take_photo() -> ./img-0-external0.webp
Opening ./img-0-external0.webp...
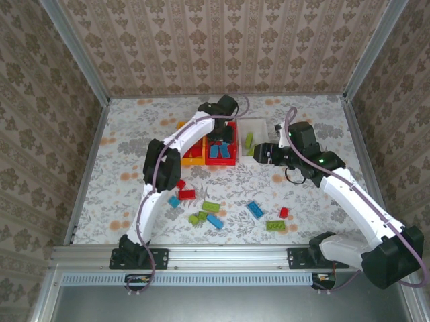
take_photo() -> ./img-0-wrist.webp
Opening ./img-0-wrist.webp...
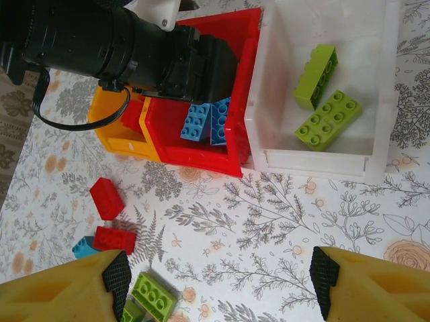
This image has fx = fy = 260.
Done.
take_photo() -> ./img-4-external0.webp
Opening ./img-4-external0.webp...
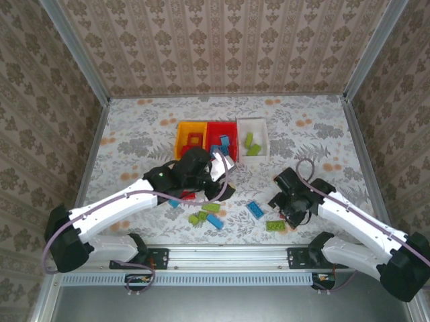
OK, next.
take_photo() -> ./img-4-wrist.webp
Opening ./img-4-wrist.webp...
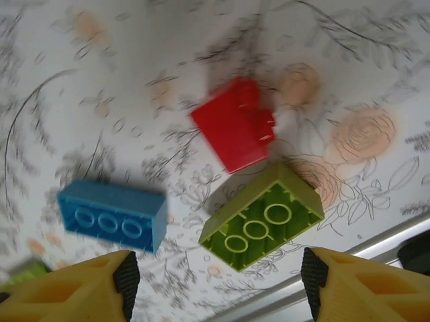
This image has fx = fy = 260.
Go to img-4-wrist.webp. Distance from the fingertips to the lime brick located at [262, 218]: 4.8 centimetres.
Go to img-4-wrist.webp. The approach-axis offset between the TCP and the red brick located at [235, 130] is 2.9 centimetres.
